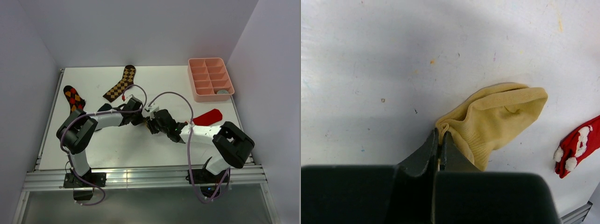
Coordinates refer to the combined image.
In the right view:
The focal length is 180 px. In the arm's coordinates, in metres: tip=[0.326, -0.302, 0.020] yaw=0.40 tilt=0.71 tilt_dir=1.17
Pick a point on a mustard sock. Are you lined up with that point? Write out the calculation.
Mustard sock: at (497, 119)
Where the gripper would land if lowered straight down: (437, 130)
Offset right in the picture ≈ 0.049 m
Offset up in the picture ≈ 0.008 m
Picture right, in the arm's axes = (cos(yaw), sin(yaw)) = (cos(0.40), sin(0.40)) = (0.921, 0.389)
Picture up, in the arm's axes = (-sin(yaw), cos(yaw)) = (-0.389, 0.921)
Move = offset right × picture right + offset up × picture up = 0.049 × (0.921, 0.389) + 0.008 × (-0.389, 0.921) = (0.042, 0.026) m
Target = tip + move = (0.326, -0.302) + (0.042, 0.026) = (0.368, -0.276) m
Distance to move = √(0.042² + 0.026²) = 0.049 m
Lined up (within 0.02 m)? 0.049 ≥ 0.02, so no
